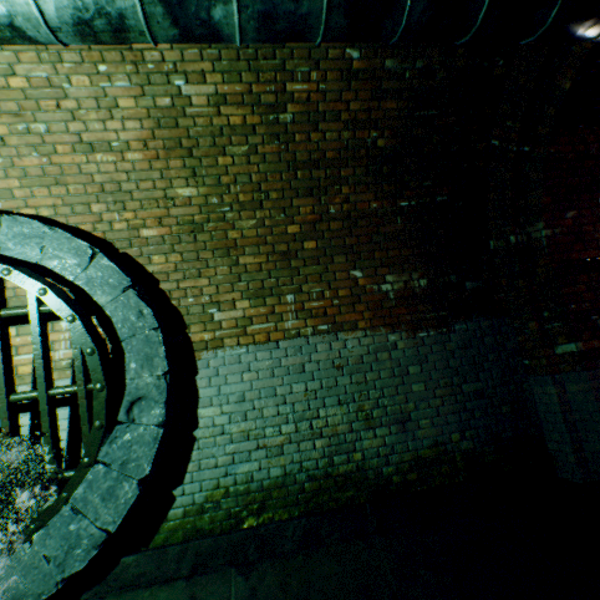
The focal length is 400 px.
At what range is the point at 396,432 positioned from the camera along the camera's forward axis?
13.4ft

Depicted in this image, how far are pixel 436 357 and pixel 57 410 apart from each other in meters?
3.76

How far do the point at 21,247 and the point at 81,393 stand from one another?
4.77ft

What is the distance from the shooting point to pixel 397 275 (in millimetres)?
4398

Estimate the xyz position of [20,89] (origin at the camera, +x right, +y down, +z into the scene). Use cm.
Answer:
(-231, -176, 339)

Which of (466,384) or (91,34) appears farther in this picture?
(466,384)

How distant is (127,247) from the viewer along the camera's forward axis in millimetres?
4105

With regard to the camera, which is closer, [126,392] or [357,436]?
[126,392]

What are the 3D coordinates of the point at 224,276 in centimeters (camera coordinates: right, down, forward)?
(-77, -24, 422)

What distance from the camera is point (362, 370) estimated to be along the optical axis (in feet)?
13.7

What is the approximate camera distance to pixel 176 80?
3492 mm

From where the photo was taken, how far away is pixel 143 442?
3614mm

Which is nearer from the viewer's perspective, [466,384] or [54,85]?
[54,85]

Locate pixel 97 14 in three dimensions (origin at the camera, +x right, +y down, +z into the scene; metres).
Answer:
(-1.06, -1.51, 2.11)

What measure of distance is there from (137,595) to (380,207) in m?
4.16

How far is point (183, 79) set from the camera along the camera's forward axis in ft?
11.5

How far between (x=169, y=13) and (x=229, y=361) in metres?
2.92

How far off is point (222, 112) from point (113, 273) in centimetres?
182

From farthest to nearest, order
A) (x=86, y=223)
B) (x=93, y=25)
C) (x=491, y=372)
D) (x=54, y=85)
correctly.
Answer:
(x=491, y=372), (x=86, y=223), (x=54, y=85), (x=93, y=25)

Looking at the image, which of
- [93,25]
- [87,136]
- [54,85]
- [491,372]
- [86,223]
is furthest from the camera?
[491,372]

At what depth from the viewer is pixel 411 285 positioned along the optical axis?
4.40 m

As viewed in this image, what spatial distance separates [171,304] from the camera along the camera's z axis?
13.6 feet

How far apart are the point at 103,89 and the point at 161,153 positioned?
0.67 m
